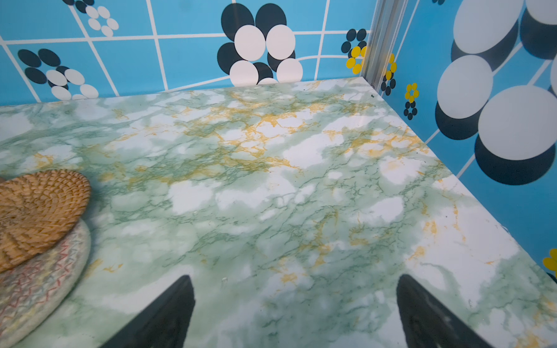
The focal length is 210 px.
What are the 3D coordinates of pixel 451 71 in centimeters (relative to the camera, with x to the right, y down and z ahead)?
(25.8, -14.3, 29.6)

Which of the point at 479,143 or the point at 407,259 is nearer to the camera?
the point at 407,259

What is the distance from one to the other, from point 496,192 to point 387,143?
0.482 ft

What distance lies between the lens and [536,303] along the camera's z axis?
16.2 cm

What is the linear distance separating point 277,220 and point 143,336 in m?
0.14

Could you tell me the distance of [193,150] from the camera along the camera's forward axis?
27.5cm

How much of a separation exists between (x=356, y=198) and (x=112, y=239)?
0.784ft

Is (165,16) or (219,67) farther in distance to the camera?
(219,67)

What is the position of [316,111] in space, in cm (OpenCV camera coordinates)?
(6.3, -9.6, 33.8)

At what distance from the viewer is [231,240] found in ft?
0.65

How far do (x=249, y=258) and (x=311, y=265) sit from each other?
54 millimetres

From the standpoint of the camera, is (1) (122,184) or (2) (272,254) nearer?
(2) (272,254)

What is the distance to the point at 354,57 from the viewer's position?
0.44 meters

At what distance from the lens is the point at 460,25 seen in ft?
0.90

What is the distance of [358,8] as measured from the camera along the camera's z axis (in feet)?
1.24

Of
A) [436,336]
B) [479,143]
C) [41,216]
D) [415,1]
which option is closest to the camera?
[436,336]

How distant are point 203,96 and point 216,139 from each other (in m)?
0.12

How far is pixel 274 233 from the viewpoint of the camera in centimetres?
20.1

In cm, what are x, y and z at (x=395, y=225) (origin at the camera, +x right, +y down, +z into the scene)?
(11.9, 4.8, 20.8)

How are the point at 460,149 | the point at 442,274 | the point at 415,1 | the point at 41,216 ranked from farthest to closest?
the point at 415,1
the point at 460,149
the point at 41,216
the point at 442,274

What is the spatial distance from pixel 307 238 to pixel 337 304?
0.05m

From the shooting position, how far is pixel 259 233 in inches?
7.92

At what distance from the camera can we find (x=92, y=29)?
1.107ft
